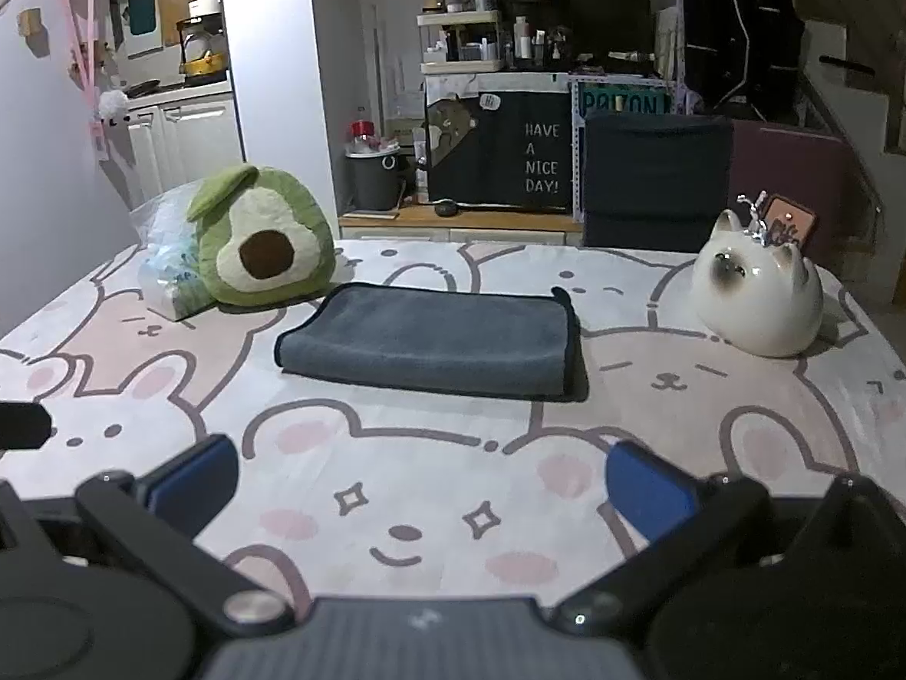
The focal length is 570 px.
Moving a pointer rightward across the image, is the green avocado plush reached after the ceramic cat figurine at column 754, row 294?
No.
If the ceramic cat figurine and the green avocado plush were accidentally swapped, on which side of the green avocado plush would the ceramic cat figurine then be, left or right?
Left.
